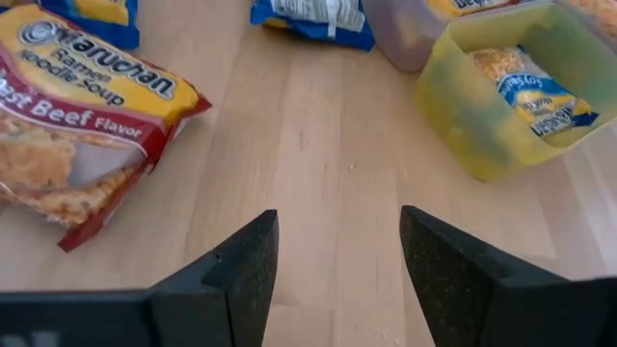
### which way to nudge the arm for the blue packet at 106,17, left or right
left

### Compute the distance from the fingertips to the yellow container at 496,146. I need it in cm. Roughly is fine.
19 cm

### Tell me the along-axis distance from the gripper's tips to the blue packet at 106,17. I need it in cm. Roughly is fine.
14 cm

